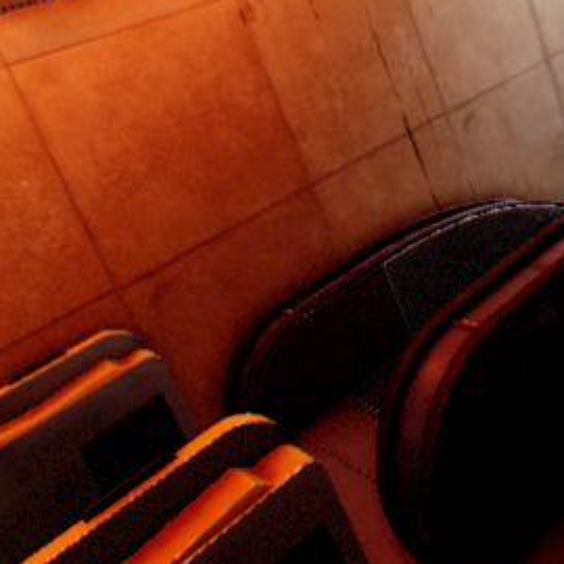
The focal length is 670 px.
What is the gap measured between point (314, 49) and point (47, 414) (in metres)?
2.97

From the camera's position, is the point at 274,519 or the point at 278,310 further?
the point at 278,310

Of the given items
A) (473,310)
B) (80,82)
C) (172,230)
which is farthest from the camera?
(172,230)

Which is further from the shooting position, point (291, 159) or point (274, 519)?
point (291, 159)

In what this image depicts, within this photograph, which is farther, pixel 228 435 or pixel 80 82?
pixel 80 82

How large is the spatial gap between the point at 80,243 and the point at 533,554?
308cm

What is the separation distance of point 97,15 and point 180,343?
2.19 meters

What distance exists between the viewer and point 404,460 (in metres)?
2.99

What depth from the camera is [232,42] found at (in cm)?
466

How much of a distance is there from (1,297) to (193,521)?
2400 millimetres

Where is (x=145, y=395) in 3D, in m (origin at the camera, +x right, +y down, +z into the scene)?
(-0.70, 0.57, 4.06)

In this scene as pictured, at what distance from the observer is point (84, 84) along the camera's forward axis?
430 centimetres

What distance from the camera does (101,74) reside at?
433cm

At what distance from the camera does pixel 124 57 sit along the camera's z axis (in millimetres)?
4374

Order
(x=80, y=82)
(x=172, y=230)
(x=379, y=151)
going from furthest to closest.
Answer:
1. (x=379, y=151)
2. (x=172, y=230)
3. (x=80, y=82)

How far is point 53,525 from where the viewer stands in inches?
156

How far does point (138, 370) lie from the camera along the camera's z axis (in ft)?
13.2

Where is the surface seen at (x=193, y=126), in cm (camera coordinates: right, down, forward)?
(-58, -108, 463)

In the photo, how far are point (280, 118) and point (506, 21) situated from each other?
2602 mm

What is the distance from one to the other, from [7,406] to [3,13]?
7.02ft

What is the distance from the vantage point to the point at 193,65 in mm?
4570

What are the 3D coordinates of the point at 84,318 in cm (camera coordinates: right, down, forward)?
(-116, 17, 453)

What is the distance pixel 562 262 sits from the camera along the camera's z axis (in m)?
3.00
